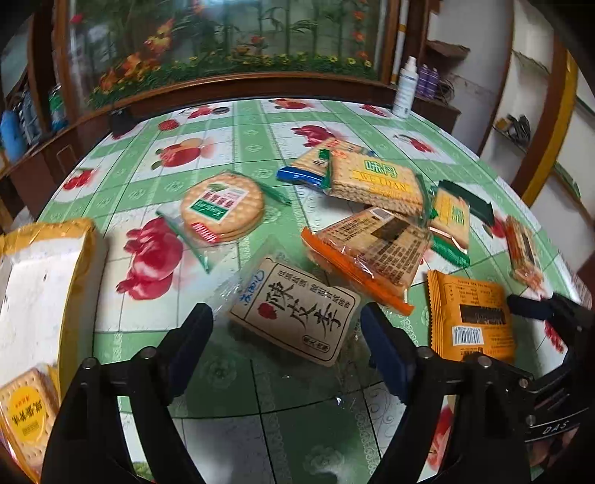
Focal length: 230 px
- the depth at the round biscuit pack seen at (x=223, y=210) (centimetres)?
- roughly 18 centimetres
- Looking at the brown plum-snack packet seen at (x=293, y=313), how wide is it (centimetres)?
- roughly 4 centimetres
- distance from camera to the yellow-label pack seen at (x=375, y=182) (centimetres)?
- roughly 17 centimetres
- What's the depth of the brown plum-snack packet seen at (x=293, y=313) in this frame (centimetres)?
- roughly 11 centimetres
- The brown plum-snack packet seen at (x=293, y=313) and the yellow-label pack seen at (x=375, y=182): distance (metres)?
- roughly 0.12 metres
